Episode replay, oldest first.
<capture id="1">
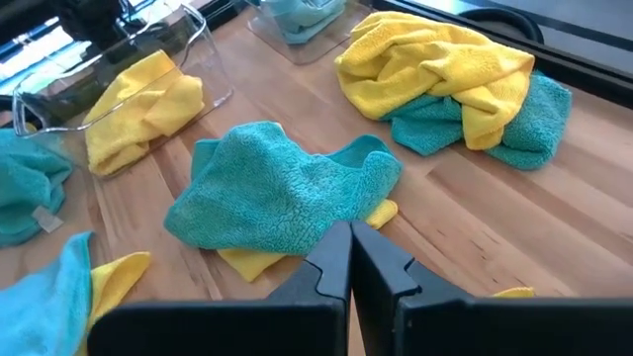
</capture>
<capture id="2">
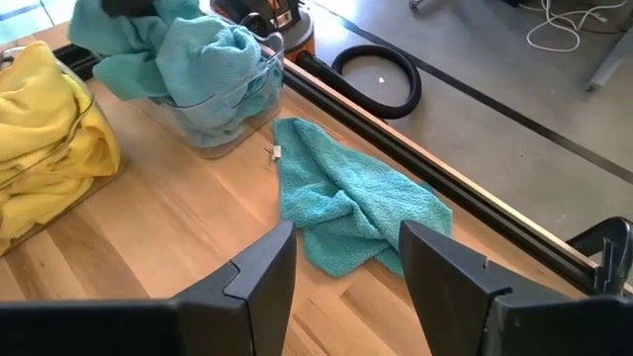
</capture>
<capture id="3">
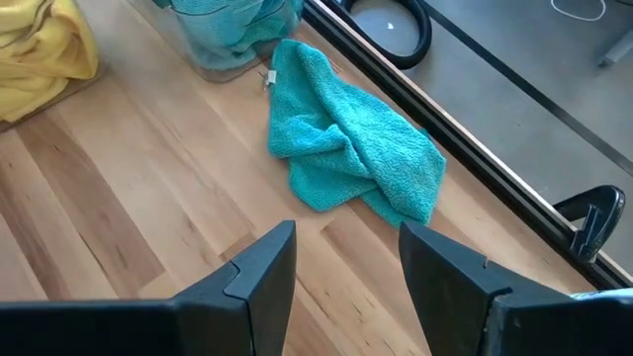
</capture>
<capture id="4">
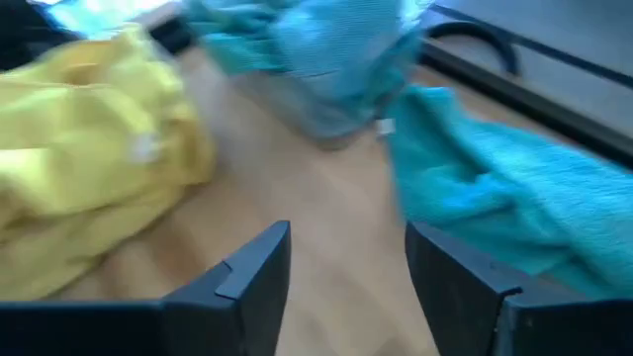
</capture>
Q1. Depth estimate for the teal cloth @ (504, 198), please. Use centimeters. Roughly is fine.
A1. around 23 centimetres

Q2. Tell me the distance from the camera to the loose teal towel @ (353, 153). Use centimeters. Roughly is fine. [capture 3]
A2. around 33 centimetres

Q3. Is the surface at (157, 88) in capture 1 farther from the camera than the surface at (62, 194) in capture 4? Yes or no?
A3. yes

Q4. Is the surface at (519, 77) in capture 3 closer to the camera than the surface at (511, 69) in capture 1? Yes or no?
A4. no

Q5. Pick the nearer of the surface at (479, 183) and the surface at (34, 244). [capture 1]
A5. the surface at (479, 183)

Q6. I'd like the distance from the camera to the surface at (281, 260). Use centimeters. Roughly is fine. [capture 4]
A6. around 9 centimetres

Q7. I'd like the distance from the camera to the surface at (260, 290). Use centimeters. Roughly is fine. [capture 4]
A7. around 7 centimetres

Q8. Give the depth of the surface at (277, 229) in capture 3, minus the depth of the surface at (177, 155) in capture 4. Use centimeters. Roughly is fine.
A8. -19 centimetres

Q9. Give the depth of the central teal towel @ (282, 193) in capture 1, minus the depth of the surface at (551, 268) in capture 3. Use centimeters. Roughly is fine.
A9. -5 centimetres

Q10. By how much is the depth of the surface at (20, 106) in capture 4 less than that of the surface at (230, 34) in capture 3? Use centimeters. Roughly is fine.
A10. 8 centimetres

